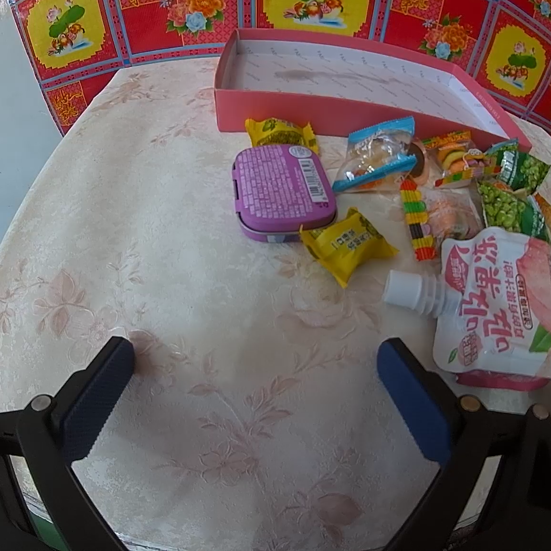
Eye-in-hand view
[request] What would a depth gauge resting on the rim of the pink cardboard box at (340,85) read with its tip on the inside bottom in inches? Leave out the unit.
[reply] 1.1
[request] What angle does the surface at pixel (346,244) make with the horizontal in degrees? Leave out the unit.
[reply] 14
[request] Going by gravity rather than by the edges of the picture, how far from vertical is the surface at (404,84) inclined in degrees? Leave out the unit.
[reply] 90
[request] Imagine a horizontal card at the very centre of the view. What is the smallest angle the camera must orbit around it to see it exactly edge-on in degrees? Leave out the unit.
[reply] 62
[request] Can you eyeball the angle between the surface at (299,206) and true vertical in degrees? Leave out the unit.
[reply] 87
